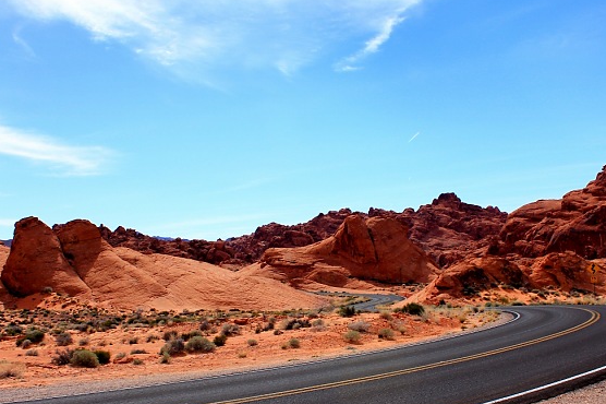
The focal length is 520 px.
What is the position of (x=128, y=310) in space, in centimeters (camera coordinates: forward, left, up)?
(4496, 1502, -938)

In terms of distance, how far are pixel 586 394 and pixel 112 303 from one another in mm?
44032

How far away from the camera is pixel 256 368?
1501 cm

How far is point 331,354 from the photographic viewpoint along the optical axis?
17428 millimetres

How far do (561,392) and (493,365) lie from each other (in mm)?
2991

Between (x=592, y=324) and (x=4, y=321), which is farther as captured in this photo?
(x=4, y=321)

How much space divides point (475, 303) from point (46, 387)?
37.1 metres

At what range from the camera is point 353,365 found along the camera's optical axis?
14.3 metres

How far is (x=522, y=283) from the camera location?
51449mm

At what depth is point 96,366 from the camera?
17.1 m

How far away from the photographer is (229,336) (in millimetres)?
23845

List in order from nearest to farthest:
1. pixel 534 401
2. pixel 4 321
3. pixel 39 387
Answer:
pixel 534 401
pixel 39 387
pixel 4 321

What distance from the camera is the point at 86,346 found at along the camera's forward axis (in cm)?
2200

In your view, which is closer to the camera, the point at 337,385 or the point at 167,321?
the point at 337,385

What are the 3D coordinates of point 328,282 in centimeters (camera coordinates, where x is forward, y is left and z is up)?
(7745, -384, -1203)

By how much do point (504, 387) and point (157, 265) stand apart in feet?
166

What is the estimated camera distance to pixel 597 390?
10641 mm

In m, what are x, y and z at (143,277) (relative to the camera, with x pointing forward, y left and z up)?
(51.40, 15.65, -7.51)

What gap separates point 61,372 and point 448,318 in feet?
65.1

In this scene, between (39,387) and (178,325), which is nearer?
(39,387)

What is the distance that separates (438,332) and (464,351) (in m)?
7.97

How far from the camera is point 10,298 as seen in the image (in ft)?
161

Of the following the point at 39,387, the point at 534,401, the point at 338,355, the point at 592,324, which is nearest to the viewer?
the point at 534,401
